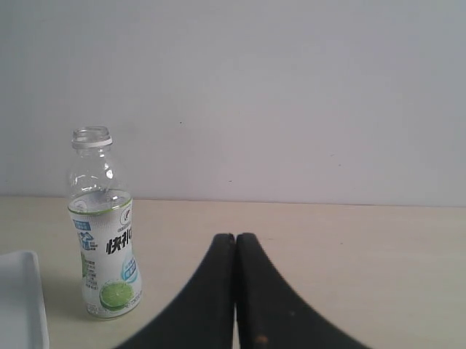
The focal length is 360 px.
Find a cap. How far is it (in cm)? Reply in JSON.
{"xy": [88, 137], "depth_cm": 39.3}
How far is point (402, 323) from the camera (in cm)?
41.9
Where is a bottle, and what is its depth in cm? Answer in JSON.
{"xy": [100, 201], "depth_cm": 40.3}
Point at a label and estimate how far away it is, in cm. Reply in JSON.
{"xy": [112, 290], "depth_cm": 42.9}
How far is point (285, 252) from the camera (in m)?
0.566
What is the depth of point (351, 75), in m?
0.646
